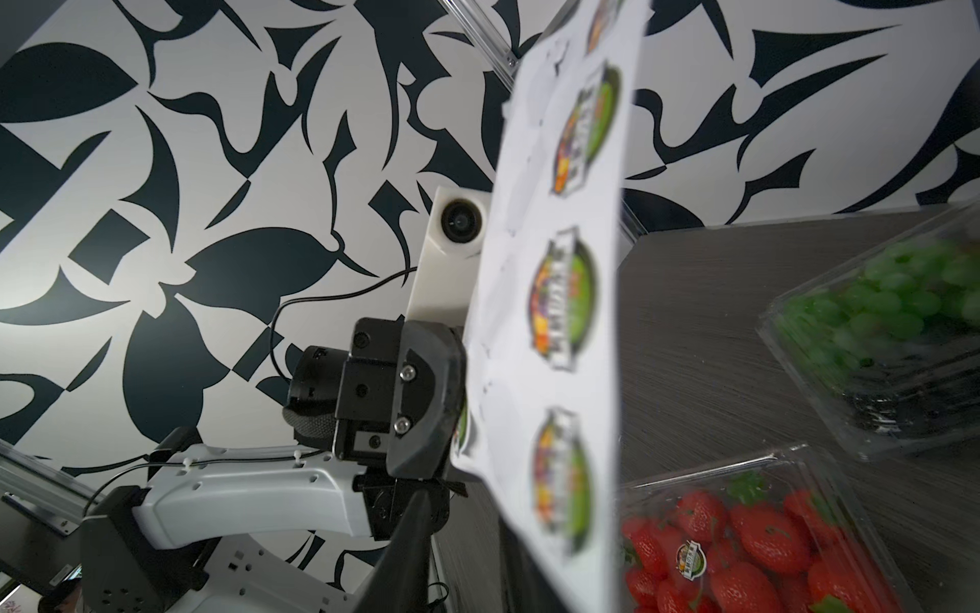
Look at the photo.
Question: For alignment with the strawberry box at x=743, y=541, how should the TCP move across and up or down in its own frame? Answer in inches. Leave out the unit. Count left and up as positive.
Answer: -8.2, -7.1

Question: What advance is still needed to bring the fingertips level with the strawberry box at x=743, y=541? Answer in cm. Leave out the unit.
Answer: 10.2

